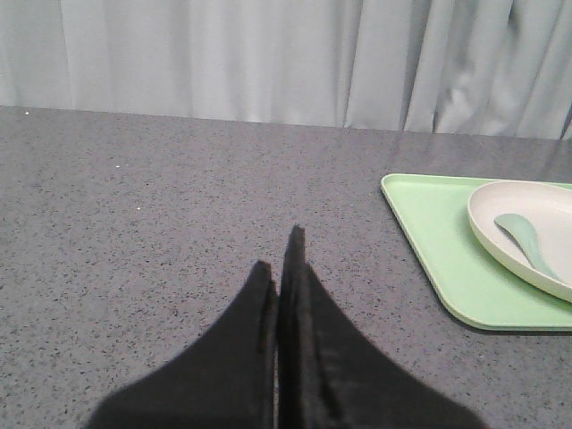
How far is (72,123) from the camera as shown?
0.66 metres

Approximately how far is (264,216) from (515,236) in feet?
0.91

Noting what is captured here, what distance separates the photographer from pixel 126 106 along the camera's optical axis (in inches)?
27.88

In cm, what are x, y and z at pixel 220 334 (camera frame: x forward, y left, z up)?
(8.2, 1.2, -2.6)

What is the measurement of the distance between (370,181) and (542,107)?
1.394 ft

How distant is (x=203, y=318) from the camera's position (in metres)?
0.36

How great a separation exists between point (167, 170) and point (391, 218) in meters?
0.29

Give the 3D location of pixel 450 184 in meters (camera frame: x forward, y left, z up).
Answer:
(0.604, -0.225, 0.014)

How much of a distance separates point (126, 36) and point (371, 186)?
421mm

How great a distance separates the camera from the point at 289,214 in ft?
1.66

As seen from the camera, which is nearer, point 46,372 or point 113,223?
point 46,372

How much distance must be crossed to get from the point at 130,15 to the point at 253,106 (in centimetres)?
22.5

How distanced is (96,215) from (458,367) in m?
0.37

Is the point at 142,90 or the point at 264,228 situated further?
the point at 142,90

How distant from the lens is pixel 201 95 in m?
0.72

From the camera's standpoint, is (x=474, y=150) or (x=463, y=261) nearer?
(x=463, y=261)

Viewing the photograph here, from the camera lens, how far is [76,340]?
326 mm

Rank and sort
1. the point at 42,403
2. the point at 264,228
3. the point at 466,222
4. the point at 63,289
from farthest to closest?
the point at 466,222 > the point at 264,228 > the point at 63,289 > the point at 42,403

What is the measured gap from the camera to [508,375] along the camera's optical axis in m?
0.34

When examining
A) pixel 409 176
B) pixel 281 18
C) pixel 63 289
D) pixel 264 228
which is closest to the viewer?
pixel 63 289

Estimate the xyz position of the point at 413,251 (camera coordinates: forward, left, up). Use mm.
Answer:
(465, -134, -60)

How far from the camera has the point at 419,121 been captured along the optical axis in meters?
0.78

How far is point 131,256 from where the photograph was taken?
1.352 ft
